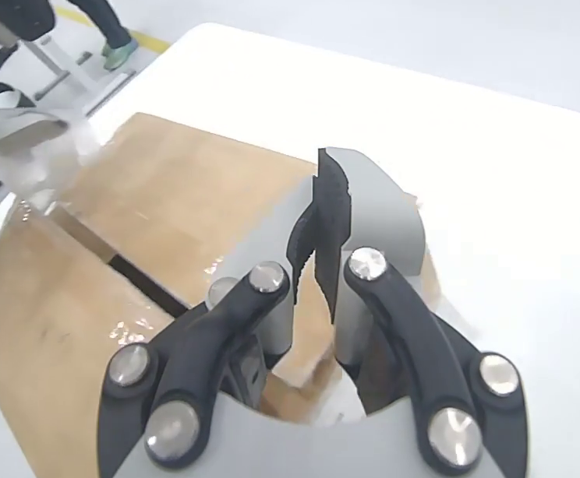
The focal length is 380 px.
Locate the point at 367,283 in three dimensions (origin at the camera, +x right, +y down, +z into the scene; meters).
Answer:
(0.016, 0.010, 0.083)

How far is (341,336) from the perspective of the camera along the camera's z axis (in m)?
0.10

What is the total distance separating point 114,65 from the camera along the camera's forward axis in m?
2.14

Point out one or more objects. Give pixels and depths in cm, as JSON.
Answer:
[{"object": "box", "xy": [150, 202], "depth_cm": 29.3}]

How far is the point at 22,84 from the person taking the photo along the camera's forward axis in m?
2.46

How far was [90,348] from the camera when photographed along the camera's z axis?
0.779 ft

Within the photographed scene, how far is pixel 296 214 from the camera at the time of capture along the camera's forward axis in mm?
107

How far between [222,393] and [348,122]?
44.1 cm

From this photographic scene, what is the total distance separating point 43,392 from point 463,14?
170.2 centimetres

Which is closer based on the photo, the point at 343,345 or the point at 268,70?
the point at 343,345

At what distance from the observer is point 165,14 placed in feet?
7.49

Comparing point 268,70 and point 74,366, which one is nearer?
point 74,366

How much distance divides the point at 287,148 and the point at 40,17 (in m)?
0.29

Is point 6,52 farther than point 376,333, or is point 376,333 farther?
point 6,52

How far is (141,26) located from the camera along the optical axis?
2329 millimetres

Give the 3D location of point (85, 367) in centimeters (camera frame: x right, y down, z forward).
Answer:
(-11.7, 7.3, 23.3)

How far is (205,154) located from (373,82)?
29.2cm

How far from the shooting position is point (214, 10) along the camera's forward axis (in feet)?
6.84
